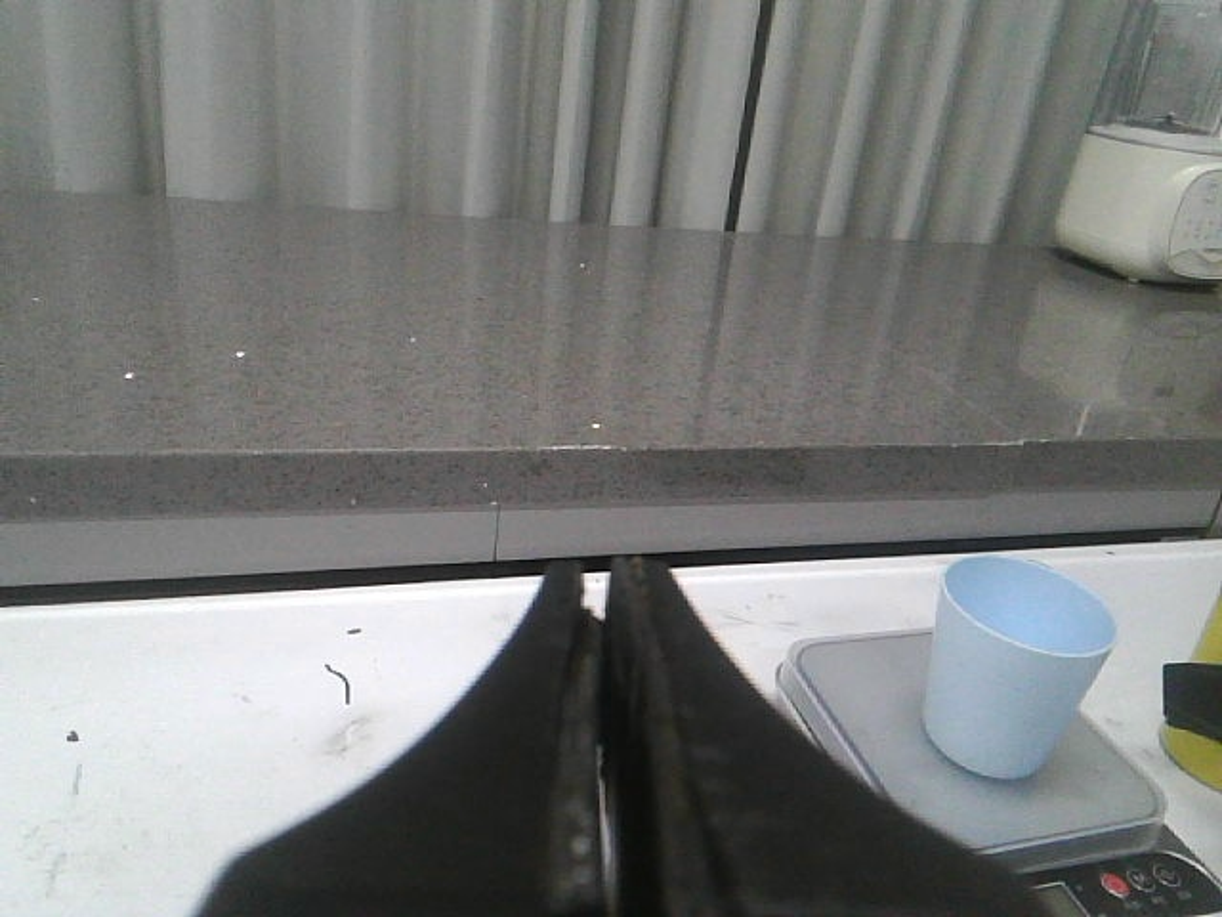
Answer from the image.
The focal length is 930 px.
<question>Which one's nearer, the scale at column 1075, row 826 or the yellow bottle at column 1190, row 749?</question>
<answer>The scale, I think.</answer>
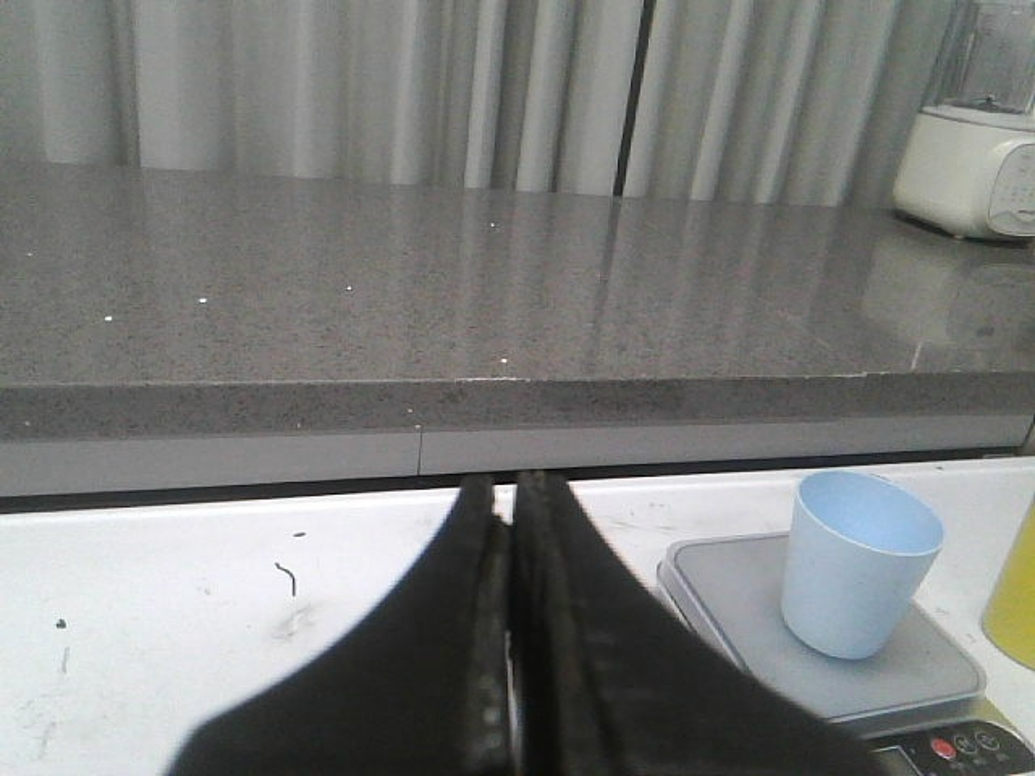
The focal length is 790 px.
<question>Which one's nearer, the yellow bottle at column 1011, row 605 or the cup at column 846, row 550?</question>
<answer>The cup, I think.</answer>
